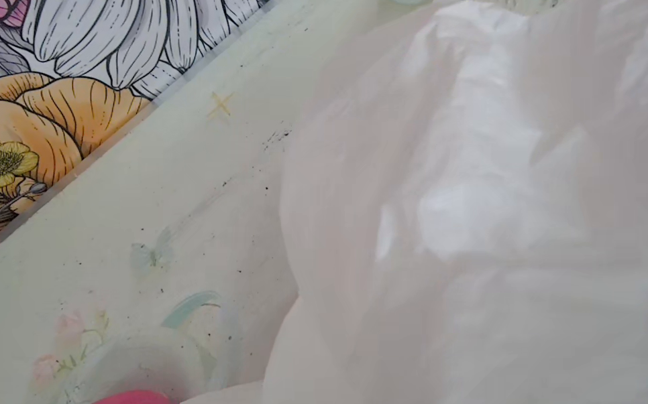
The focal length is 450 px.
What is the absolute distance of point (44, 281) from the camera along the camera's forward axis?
18.56 inches

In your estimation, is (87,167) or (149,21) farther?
(87,167)

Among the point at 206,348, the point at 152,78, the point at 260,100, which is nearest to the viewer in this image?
the point at 206,348

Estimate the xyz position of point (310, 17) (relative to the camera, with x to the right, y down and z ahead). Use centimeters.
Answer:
(-1.1, -17.6, 46.0)

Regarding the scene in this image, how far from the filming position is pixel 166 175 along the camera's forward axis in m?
0.462

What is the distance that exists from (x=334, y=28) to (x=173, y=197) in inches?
8.56

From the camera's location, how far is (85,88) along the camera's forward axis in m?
0.473

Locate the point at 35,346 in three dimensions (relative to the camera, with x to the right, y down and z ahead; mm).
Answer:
(-256, 121, 453)

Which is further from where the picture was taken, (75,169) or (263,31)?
(75,169)

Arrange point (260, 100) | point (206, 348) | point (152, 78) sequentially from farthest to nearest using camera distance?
1. point (152, 78)
2. point (260, 100)
3. point (206, 348)

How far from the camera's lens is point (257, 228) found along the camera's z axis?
1.346ft

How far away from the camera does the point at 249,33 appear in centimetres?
48.0

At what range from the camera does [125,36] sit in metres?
0.457

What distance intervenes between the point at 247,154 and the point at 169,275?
0.401 feet

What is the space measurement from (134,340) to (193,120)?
0.648 ft

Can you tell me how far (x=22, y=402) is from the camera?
44.0cm

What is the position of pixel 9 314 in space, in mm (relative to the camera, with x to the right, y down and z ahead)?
(-291, 98, 474)

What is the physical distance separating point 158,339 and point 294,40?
287mm

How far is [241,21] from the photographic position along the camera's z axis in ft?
1.677

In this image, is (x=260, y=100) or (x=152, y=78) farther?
(x=152, y=78)

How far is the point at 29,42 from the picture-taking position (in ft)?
1.369

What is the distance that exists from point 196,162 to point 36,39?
0.159 meters

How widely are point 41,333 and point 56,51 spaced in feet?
0.787
